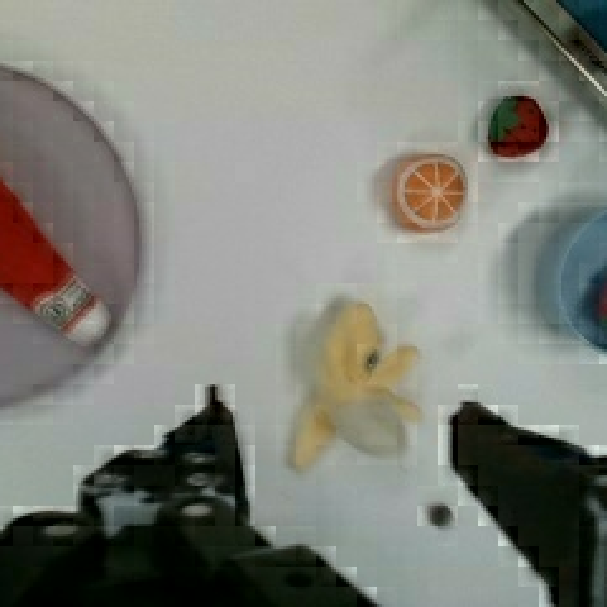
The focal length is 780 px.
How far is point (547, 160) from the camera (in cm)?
55.7
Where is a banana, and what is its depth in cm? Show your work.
Position in the image: (350, 383)
Edge pixels: (307, 382), (414, 404)
Size in pixels = sqrt((414 - 307)**2 + (404 - 382)**2) = 109 px
Physical size ~ 7.7 cm
Distance = focal length * physical size / size in pixels = 780 * 7.7 / 109 = 55.1 cm
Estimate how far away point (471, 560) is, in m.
0.55
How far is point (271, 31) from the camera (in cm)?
55.6
